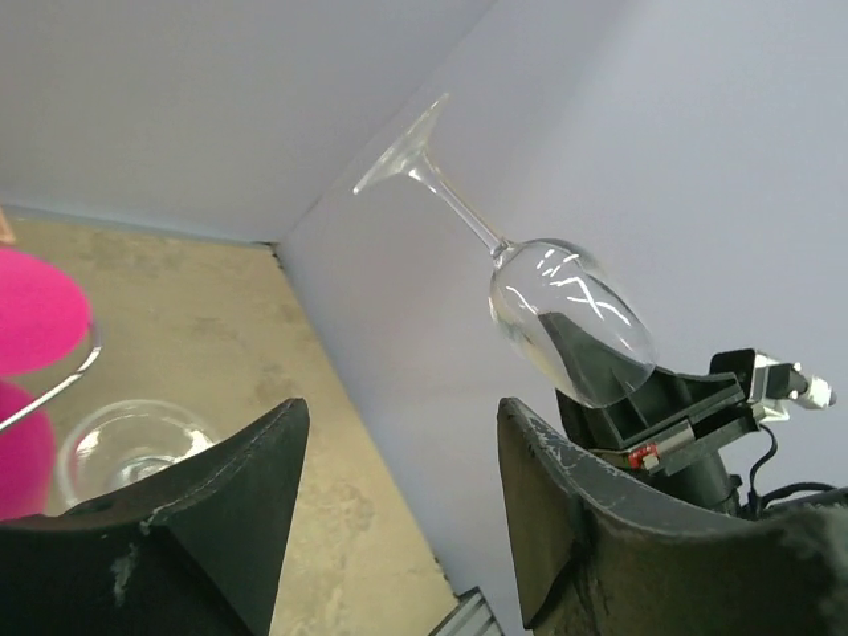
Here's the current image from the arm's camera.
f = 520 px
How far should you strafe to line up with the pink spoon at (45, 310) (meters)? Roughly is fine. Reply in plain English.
The lateral move that lines the hand up with the pink spoon at (45, 310) is 0.16 meters to the left.
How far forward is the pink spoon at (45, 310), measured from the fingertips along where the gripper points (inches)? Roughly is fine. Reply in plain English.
The axial distance from the jaws to the pink spoon at (45, 310) is 3 inches.
